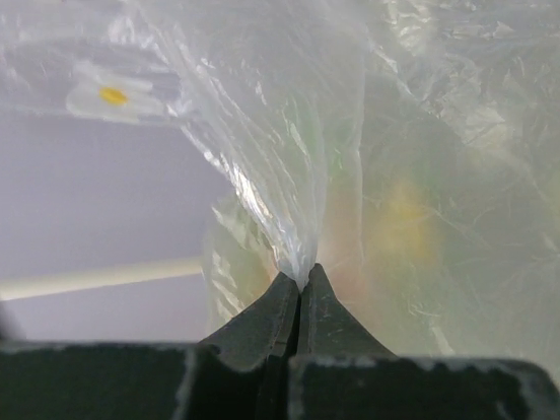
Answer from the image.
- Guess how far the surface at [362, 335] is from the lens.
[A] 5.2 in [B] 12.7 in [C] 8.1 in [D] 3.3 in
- [D]
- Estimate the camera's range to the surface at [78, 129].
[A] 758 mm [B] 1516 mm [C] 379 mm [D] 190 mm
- [A]
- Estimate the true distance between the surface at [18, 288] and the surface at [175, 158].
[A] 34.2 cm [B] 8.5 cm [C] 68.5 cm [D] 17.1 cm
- [A]
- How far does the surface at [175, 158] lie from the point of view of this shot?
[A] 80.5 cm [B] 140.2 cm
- [A]
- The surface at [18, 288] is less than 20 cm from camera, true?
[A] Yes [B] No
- [B]
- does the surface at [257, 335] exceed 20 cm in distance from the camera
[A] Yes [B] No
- [B]
